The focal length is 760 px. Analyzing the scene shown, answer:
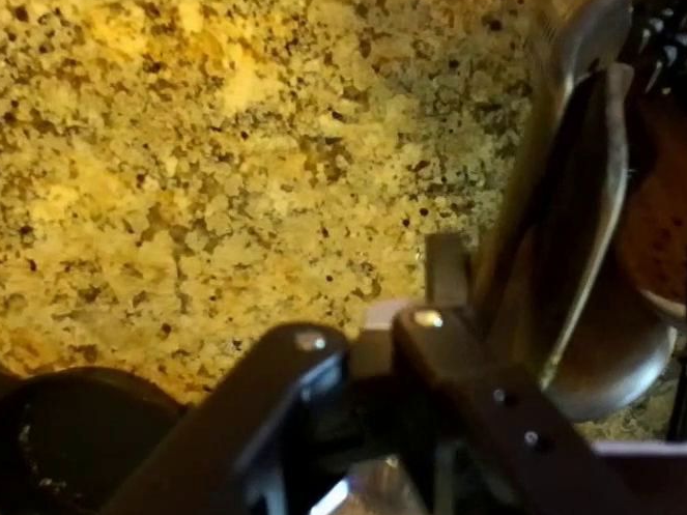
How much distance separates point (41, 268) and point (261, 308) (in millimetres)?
143

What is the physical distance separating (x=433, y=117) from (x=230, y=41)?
0.124 m

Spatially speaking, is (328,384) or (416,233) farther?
(416,233)

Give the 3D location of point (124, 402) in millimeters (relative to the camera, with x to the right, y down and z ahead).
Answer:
(-142, 95, 530)

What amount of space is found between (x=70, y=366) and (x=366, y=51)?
296 mm

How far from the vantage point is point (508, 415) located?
0.301 feet

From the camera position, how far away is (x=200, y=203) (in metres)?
0.487

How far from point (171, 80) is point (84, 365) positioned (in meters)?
0.210

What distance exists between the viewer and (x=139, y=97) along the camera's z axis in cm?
46.5

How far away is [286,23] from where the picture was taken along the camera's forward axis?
0.433 m

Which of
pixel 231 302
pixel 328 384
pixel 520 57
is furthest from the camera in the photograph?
pixel 231 302

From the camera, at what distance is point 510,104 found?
16.97 inches

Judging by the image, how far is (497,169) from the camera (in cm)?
44.8

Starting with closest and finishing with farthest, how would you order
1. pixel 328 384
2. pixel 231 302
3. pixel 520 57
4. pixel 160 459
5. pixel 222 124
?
pixel 160 459
pixel 328 384
pixel 520 57
pixel 222 124
pixel 231 302

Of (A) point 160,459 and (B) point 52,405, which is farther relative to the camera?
(B) point 52,405

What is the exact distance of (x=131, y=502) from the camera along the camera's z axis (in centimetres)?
9.0

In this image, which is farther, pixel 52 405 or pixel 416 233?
pixel 52 405

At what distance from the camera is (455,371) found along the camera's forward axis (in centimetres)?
10.3

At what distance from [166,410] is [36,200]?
15.7 centimetres

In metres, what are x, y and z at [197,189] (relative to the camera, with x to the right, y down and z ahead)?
(-0.089, -0.043, 0.483)

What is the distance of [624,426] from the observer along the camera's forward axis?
0.504 m

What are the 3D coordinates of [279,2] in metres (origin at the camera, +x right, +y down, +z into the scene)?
(-0.035, -0.144, 0.429)

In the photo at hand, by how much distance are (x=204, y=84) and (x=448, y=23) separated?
0.147 meters
